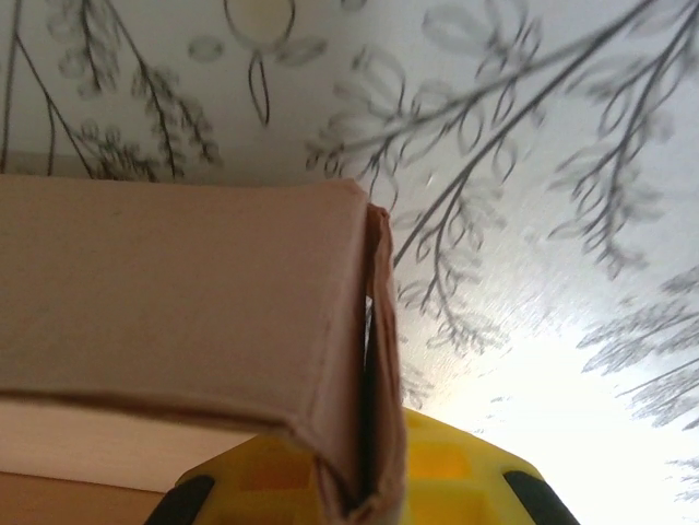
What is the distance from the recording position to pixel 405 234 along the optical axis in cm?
6.9

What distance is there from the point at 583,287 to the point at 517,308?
0.011m

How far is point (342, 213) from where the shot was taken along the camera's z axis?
62 millimetres

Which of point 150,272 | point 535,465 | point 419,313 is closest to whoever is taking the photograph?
point 150,272

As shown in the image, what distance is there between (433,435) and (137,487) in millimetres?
102

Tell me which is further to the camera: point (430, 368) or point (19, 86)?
point (430, 368)

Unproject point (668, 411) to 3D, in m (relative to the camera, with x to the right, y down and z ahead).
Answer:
(0.064, 0.030, 0.086)

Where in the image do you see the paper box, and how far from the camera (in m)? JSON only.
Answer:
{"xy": [164, 284], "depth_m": 0.055}

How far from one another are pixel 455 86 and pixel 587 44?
0.048 ft

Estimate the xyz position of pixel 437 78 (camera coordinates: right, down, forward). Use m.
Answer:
(0.010, -0.023, 0.052)

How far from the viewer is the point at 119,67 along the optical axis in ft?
0.195

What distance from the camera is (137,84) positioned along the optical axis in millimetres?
61

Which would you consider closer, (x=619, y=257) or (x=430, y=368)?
(x=619, y=257)

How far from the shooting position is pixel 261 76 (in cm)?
5.6

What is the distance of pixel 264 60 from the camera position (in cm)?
5.5

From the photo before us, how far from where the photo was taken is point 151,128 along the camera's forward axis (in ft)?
0.214

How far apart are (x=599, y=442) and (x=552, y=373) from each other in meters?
0.029

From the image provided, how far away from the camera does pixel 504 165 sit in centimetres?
5.8
